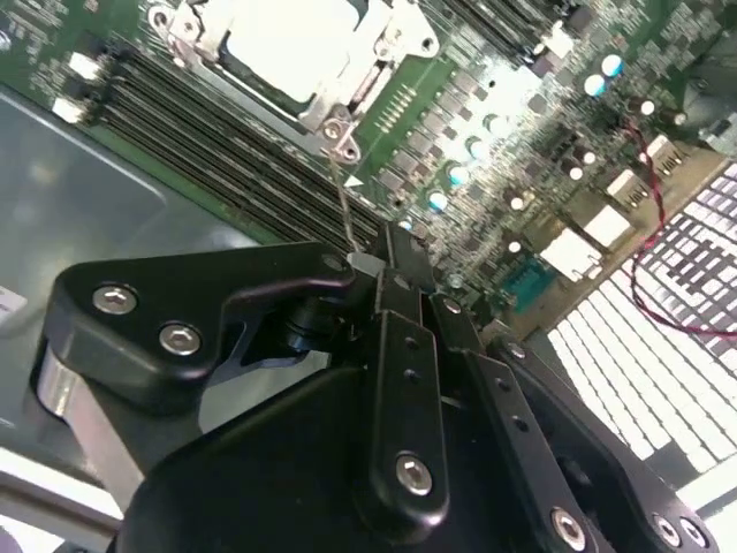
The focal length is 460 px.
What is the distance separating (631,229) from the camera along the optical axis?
7.74 inches

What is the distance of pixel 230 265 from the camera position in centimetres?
9.3

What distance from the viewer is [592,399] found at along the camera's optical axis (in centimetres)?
17.0

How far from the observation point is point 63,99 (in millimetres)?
187

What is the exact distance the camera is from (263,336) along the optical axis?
105 millimetres

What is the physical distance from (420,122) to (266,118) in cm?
6.9

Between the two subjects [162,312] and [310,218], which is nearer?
[162,312]

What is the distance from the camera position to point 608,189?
20.2cm

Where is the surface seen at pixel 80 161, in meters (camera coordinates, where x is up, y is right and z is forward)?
(0.049, -0.125, 0.197)

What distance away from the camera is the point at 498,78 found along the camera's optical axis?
0.196 meters

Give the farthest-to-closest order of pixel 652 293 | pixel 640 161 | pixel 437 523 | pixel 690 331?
pixel 640 161 → pixel 652 293 → pixel 690 331 → pixel 437 523

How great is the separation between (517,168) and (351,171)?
7.8 cm

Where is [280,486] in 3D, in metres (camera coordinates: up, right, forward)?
(-0.028, -0.011, 0.060)

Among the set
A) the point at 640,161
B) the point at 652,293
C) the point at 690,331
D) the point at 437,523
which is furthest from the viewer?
the point at 640,161

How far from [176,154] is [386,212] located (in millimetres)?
102

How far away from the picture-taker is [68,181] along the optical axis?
0.607 feet

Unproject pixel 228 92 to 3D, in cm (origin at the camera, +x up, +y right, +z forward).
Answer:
(8.0, -6.1, 19.9)

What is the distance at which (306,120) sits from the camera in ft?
0.651

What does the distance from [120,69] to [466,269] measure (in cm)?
18.4

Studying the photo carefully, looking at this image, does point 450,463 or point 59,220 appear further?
point 59,220

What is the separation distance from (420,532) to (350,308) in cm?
6.0

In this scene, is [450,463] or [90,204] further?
[90,204]

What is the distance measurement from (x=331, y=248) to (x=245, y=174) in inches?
4.61
